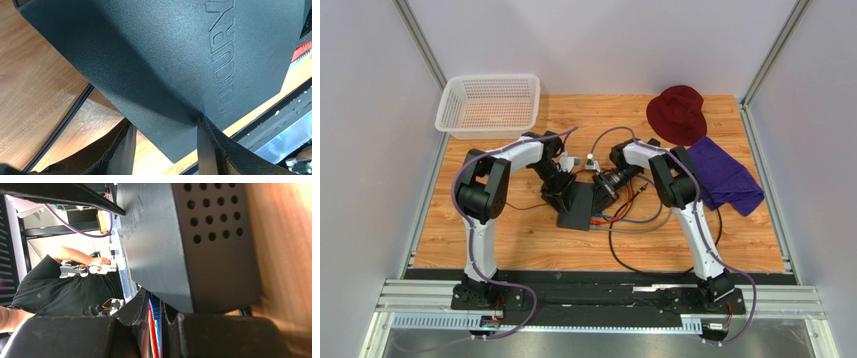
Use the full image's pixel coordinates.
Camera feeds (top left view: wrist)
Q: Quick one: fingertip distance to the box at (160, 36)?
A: Roughly 76 millimetres
